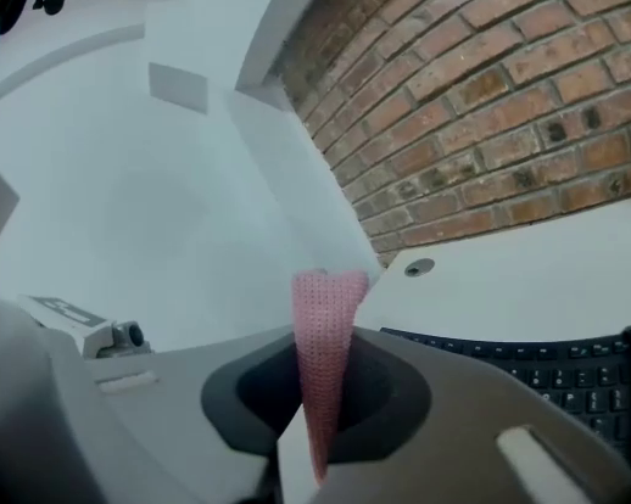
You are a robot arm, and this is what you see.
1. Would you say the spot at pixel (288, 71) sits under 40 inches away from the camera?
yep
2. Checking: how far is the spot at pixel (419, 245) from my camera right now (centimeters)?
That's 43.8 centimeters.
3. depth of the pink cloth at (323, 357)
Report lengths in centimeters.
The pink cloth at (323, 357) sits about 7.6 centimeters away.
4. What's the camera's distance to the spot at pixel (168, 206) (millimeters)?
443 millimeters.
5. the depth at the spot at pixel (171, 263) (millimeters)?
Roughly 439 millimeters.
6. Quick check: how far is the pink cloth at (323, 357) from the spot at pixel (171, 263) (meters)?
About 0.541 meters.
